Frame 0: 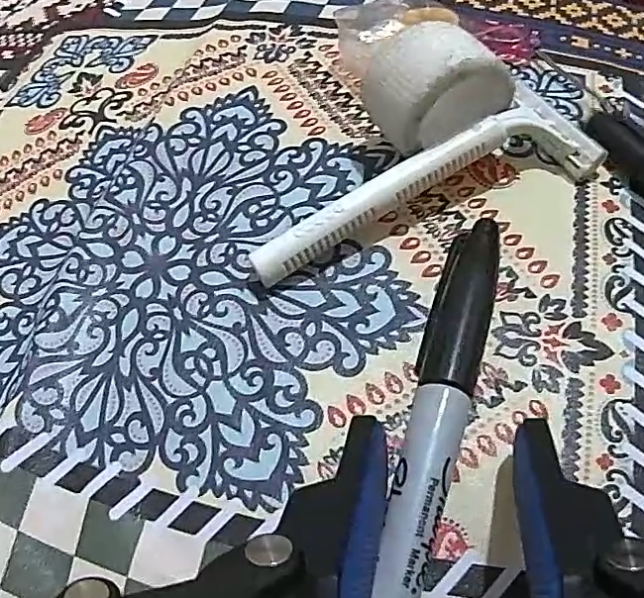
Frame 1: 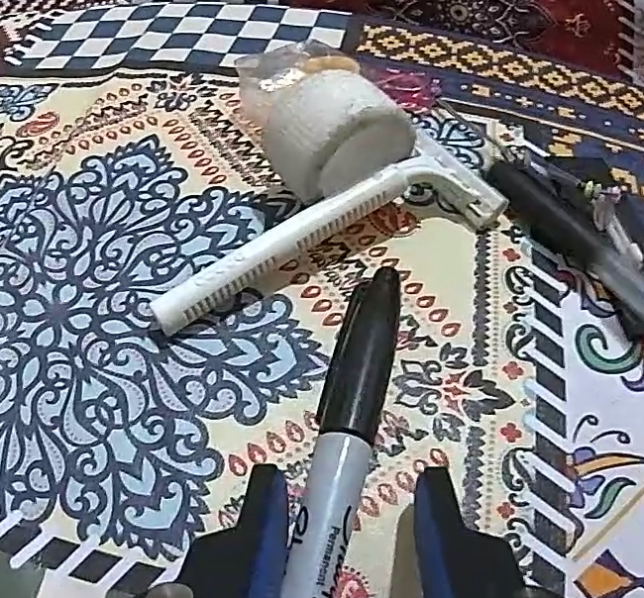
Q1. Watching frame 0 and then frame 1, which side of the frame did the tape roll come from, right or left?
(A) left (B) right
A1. B

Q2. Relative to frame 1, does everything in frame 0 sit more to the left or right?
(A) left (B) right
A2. B

